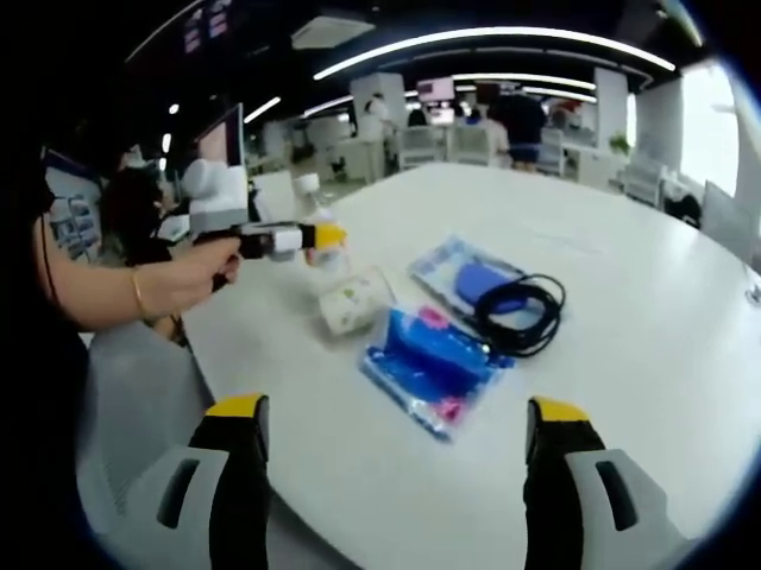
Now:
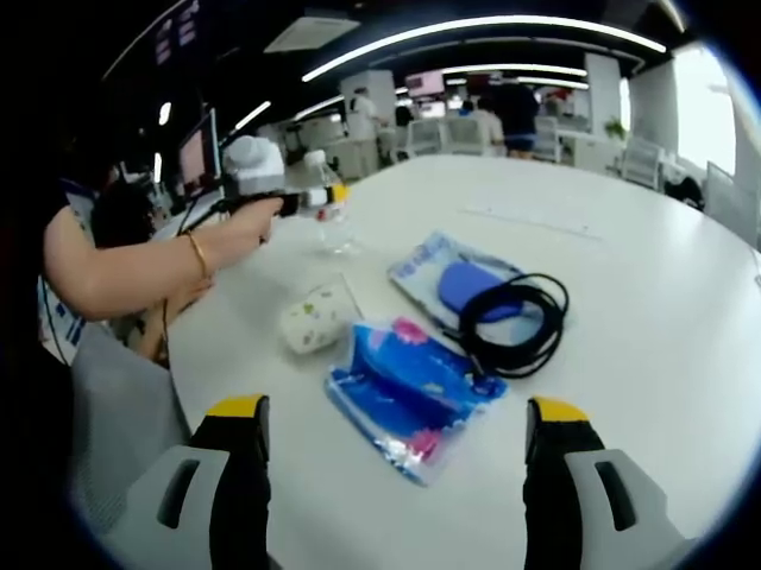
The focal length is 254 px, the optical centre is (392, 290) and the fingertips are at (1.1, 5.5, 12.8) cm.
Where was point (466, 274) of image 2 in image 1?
[479, 274]
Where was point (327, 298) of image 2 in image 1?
[365, 286]
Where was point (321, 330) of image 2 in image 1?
[358, 314]
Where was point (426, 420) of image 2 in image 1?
[450, 390]
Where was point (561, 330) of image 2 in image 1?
[559, 320]
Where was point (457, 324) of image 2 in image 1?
[472, 313]
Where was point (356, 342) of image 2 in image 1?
[390, 324]
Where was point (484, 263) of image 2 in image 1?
[494, 265]
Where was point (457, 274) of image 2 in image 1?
[470, 273]
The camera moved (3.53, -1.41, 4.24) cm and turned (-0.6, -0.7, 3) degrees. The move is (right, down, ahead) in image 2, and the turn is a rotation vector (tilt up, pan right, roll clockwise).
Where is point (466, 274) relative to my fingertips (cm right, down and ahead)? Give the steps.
Same point in image 1: (479, 274)
Lens distortion: too large to triangulate
Depth ≈ 29.6 cm
Right of the camera ≈ 8.9 cm
Down from the camera ≈ -1.8 cm
From the fingertips = (right, down, depth) - fingertips = (8.9, -1.8, 29.6) - (1.1, 5.5, 12.8) = (7.8, -7.3, 16.8) cm
Would the fingertips close on that exact spot? no
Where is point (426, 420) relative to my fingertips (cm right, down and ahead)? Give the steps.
Same point in image 1: (450, 390)
Lens distortion: too large to triangulate
Depth ≈ 17.4 cm
Right of the camera ≈ 2.6 cm
Down from the camera ≈ 10.0 cm
From the fingertips = (right, down, depth) - fingertips = (2.6, 10.0, 17.4) - (1.1, 5.5, 12.8) = (1.5, 4.5, 4.6) cm
Would the fingertips close on that exact spot? no
